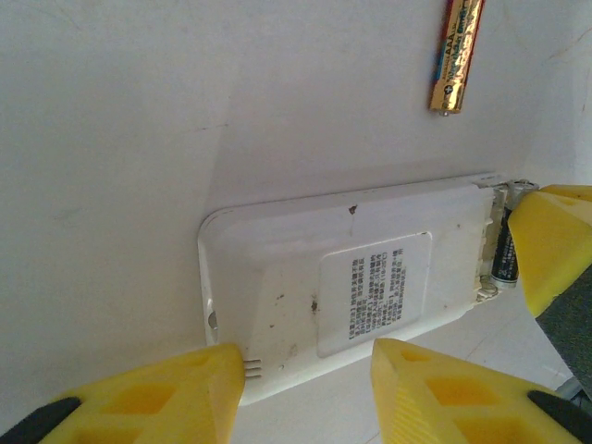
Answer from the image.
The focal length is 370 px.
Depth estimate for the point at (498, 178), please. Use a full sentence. From where the picture was taken, the point at (498, 178) is about 5.4 in away.
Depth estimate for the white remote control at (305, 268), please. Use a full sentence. From where the picture was taken, the white remote control at (305, 268) is about 3.5 in away.
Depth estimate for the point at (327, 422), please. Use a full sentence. From where the picture was taken, the point at (327, 422) is about 5.4 in away.
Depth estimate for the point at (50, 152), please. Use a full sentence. From where the picture was taken, the point at (50, 152) is about 2.8 in away.
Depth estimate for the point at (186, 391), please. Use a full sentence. From where the picture was taken, the point at (186, 391) is about 2.6 in away.
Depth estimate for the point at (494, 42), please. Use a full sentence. From where the picture was taken, the point at (494, 42) is about 5.1 in away.
